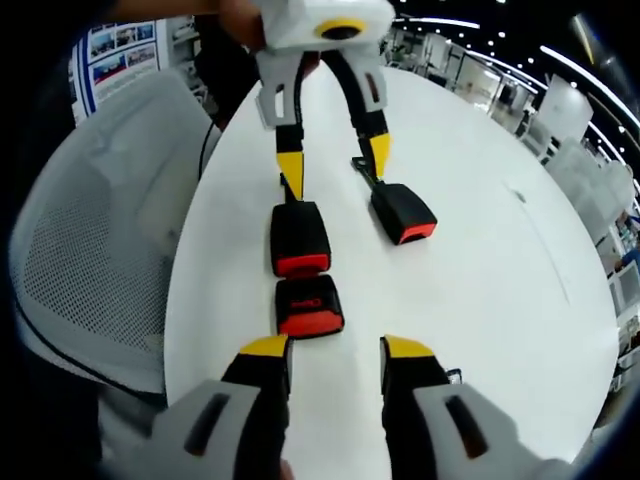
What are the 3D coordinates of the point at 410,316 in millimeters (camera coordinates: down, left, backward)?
(64, -76, -172)

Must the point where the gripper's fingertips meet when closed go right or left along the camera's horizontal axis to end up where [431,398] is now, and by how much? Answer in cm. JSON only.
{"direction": "right", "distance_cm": 3.2}

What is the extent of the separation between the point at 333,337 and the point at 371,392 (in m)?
0.06

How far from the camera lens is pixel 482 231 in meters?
0.24

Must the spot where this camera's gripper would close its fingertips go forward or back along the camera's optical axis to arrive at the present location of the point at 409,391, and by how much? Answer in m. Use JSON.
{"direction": "back", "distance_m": 0.066}

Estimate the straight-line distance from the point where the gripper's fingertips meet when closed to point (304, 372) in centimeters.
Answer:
4.5

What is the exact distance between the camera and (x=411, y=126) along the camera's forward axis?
0.41m

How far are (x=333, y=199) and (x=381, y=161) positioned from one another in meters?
0.09

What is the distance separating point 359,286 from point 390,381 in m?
0.12

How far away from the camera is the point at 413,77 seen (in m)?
1.02

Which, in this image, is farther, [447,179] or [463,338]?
[447,179]

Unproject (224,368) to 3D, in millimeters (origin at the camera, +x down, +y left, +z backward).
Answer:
(100, 82, -136)

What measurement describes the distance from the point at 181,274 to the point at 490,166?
0.61 metres

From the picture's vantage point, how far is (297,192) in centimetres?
18.0

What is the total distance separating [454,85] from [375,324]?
5.55 m

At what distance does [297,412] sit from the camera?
0.12 meters

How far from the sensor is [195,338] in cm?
14.6

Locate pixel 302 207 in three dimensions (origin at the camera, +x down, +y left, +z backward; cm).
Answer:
(-3.6, 2.3, -19.8)

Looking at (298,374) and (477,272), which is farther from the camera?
(477,272)

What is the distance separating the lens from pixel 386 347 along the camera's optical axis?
92mm

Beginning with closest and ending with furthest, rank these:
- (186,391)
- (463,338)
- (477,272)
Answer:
1. (186,391)
2. (463,338)
3. (477,272)

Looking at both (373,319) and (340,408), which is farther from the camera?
(373,319)

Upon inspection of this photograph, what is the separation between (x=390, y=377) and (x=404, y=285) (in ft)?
0.41

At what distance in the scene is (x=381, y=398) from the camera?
0.433ft

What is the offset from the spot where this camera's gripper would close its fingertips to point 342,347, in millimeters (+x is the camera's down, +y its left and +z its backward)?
(20, -9, -30)

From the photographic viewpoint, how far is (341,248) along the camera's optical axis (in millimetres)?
208

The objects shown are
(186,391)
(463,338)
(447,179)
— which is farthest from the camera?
(447,179)
